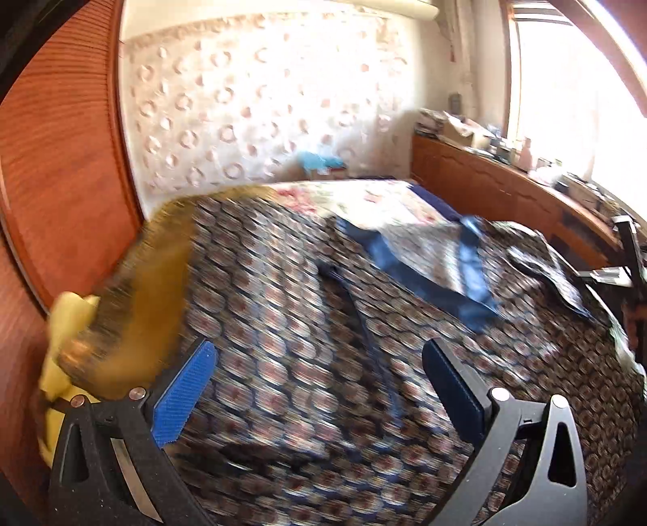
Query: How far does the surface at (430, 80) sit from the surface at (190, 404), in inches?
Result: approximately 97.4 in
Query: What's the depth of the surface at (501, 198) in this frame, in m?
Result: approximately 1.150 m
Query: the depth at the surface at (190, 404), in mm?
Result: approximately 76 mm
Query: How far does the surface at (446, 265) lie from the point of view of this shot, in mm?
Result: approximately 278 mm
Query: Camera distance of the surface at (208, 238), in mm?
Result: approximately 184 mm
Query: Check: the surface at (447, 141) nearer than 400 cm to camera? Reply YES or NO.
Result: YES
